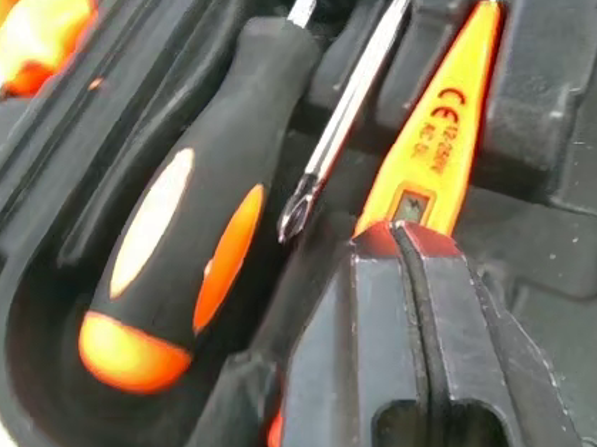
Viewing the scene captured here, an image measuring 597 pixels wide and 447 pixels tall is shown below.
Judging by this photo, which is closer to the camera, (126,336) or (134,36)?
(126,336)

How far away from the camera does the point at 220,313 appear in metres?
0.115

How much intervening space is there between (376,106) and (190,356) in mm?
65

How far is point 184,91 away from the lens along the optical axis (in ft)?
0.418

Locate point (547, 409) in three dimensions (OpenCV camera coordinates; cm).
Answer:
(3.4, 2.5, 7.4)

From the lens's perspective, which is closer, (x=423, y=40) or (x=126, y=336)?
(x=126, y=336)

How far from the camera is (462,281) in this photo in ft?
0.337

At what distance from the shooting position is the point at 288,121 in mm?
125

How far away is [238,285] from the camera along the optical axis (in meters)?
0.117

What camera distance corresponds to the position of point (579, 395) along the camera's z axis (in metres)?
0.103

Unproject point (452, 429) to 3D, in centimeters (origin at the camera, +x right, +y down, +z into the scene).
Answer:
(1.9, 2.5, 6.7)

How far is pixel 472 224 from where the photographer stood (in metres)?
0.121

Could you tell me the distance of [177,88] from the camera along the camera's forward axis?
0.128 metres

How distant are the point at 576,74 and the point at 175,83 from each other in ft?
0.284

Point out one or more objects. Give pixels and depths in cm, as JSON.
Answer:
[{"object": "small orange tester screwdriver", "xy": [435, 133], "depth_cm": 11.4}]
